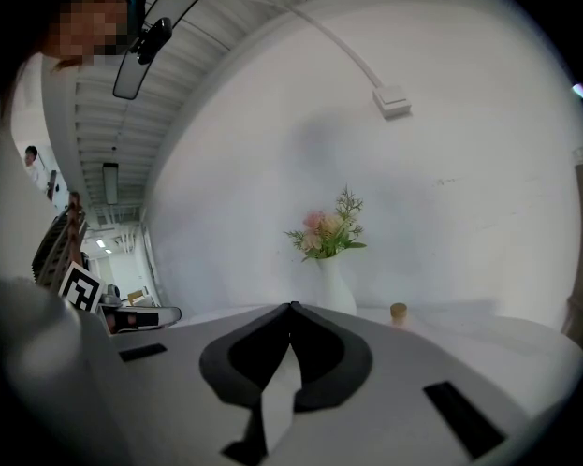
Measured in 3D, the distance from pixel <176, 253> to pixel <217, 255> is 73.9 cm.
The camera sees pixel <167, 242> at a depth of 122.0 cm.
Pixel <328, 289> is at a depth of 31.9 cm.
The estimated depth of pixel <283, 268> from the camera is 52.6 cm.
From the lens, pixel <197, 210> is about 78.5 cm away.
The estimated depth of pixel <176, 253> from the camera is 107.9 cm.
From pixel <269, 293> to pixel <167, 242> it is 140.3 cm.
The nearer to the camera, of pixel <217, 255> and pixel <269, 293>, is pixel <269, 293>.
